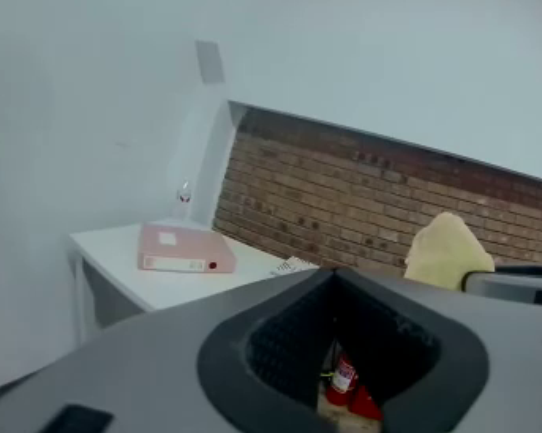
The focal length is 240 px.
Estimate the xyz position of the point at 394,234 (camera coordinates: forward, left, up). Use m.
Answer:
(1.109, -0.605, -0.113)

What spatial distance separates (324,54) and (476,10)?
2.799ft

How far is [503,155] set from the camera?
0.724 m

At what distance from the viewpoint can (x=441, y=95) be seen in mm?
773

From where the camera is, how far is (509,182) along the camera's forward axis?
2.755 feet

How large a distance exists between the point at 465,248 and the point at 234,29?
132.1 centimetres

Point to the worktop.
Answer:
(111, 274)

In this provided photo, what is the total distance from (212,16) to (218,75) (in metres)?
0.296

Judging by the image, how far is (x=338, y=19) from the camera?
34.39 inches

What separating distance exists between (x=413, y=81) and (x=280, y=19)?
767 millimetres

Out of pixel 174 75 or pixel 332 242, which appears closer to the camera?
pixel 174 75

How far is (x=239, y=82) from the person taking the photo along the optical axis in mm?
1114

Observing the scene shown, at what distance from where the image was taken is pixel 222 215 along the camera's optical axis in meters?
1.439

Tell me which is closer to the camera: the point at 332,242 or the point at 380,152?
the point at 380,152

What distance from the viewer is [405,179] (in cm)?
104.5

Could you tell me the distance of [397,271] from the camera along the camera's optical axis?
113.0 cm

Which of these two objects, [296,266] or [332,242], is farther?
[332,242]

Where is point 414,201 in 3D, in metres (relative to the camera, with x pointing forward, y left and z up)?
(1.045, -0.701, 0.049)
